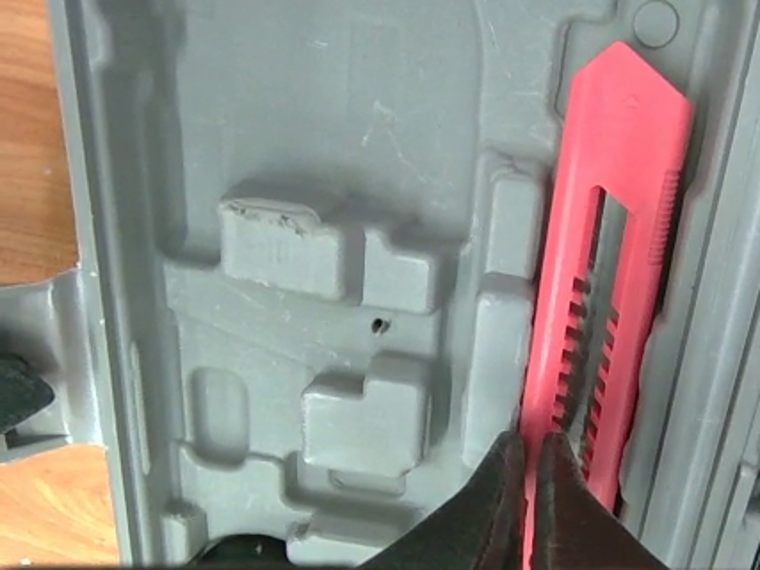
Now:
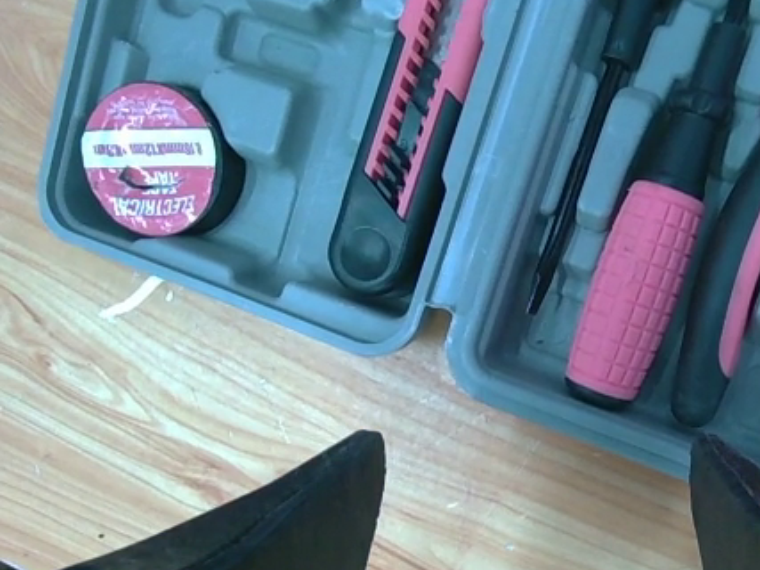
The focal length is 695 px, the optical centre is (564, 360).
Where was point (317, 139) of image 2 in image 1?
hidden
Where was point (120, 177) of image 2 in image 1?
out of view
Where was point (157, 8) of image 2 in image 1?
[195, 460]
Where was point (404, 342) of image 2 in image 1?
out of view
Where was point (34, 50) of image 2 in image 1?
[47, 481]
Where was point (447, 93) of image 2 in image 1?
hidden
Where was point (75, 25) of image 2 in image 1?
[120, 528]
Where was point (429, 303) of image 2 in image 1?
out of view
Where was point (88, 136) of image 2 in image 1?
out of view
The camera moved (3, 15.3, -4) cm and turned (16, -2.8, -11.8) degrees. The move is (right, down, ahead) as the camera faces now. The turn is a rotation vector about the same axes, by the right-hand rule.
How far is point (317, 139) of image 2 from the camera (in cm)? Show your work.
Same point in image 1: hidden, so can't triangulate
Depth ~ 19.8 cm
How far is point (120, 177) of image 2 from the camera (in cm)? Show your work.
Same point in image 1: out of view, so can't triangulate
Depth ~ 19.5 cm
